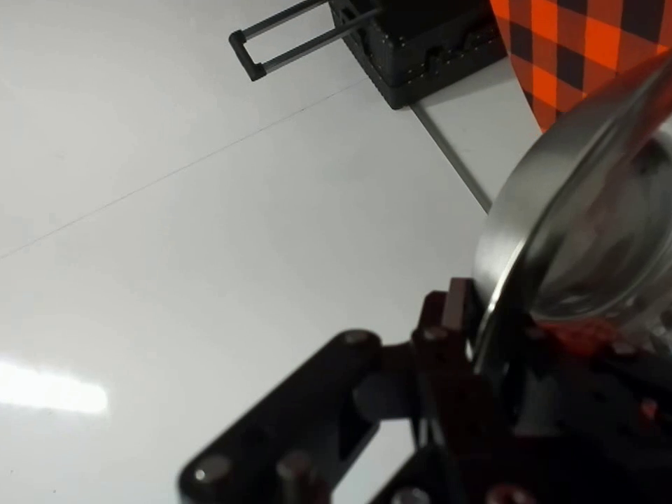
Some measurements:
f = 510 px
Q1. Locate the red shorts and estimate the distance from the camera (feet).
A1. Not found.

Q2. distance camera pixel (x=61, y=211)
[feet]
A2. 5.1ft.

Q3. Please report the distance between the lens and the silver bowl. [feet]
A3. 0.4ft.

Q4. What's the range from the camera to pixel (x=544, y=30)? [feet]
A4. 1.8ft.

